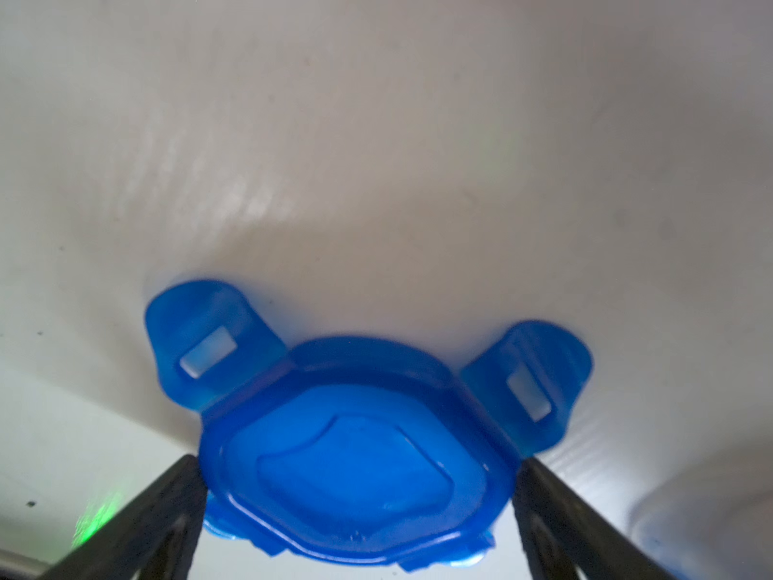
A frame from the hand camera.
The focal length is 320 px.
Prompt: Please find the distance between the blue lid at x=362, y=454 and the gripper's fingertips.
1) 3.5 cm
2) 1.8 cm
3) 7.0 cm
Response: 2)

